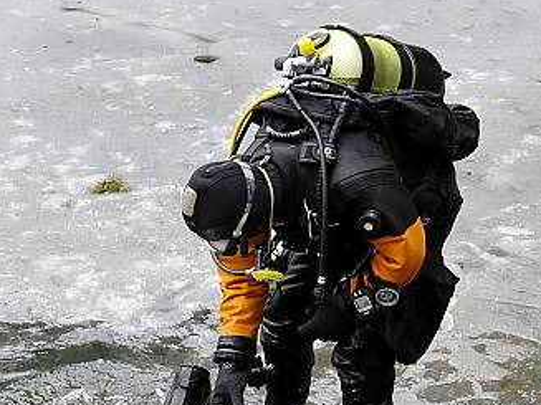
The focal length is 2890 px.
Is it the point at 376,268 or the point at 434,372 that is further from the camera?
the point at 434,372

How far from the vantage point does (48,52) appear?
15.4 meters

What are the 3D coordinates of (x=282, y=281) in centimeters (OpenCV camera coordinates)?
(3, 24, 873)

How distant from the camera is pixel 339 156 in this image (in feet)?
26.2

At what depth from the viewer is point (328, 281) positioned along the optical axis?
8347 millimetres

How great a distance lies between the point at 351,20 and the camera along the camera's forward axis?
1579cm

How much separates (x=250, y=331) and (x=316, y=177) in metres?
0.90

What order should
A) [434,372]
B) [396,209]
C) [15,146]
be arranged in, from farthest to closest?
1. [15,146]
2. [434,372]
3. [396,209]

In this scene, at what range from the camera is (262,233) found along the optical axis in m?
7.96

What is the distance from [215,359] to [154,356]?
2064 millimetres

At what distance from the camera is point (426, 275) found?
8.65 metres

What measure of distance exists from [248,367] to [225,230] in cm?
105

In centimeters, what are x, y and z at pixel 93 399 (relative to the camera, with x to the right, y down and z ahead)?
(-63, 70, 1022)

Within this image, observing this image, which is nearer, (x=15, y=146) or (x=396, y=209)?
(x=396, y=209)

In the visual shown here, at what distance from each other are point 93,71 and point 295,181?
7.14 metres

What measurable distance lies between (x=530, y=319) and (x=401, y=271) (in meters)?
3.12

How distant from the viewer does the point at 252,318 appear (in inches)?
342

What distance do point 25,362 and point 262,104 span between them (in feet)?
8.47

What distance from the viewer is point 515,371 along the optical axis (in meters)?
10.5

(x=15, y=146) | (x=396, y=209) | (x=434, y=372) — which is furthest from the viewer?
(x=15, y=146)

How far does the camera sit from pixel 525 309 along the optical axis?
11.2 metres

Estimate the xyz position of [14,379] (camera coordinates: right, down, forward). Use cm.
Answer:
(-92, 64, 1039)

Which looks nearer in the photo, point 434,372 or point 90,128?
point 434,372
